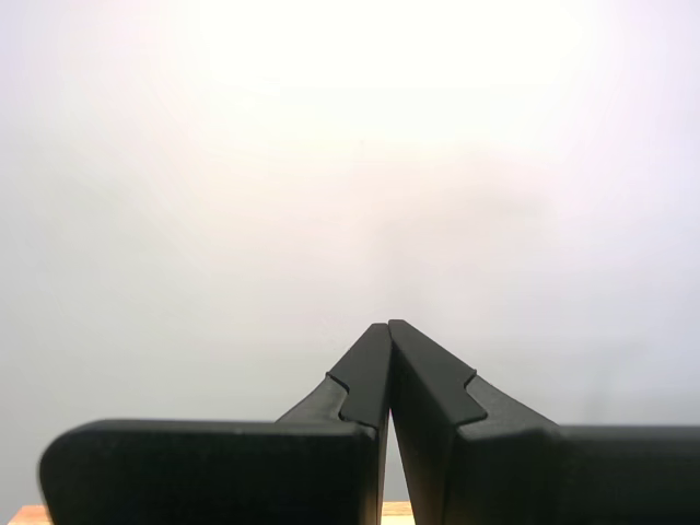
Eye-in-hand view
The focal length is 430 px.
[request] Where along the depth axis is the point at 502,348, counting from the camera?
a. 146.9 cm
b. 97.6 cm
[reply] b. 97.6 cm
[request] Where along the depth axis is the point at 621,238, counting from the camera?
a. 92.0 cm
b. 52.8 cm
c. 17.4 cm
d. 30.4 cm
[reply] a. 92.0 cm
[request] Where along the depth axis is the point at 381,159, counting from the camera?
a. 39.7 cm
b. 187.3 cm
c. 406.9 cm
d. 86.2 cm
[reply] d. 86.2 cm
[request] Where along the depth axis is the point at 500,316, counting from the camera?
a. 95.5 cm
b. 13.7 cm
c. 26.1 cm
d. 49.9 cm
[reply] a. 95.5 cm
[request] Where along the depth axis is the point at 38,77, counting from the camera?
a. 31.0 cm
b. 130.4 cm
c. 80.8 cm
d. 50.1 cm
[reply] c. 80.8 cm
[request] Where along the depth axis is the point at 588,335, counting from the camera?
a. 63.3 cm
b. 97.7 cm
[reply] b. 97.7 cm
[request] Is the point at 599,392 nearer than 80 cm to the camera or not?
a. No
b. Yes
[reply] a. No
